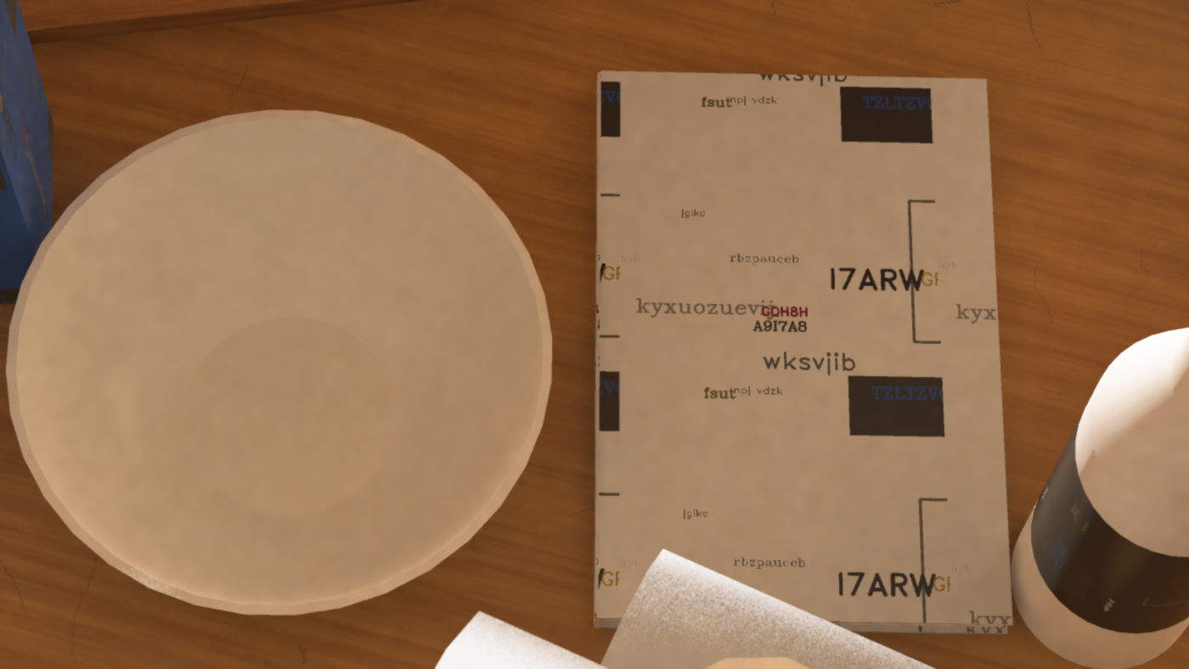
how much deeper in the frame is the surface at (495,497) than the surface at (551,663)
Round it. 45 centimetres
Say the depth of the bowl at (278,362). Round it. 99 centimetres
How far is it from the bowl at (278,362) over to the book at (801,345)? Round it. 17 centimetres
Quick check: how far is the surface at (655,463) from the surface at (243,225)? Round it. 16 centimetres
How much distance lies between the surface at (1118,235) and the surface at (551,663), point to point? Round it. 58 centimetres
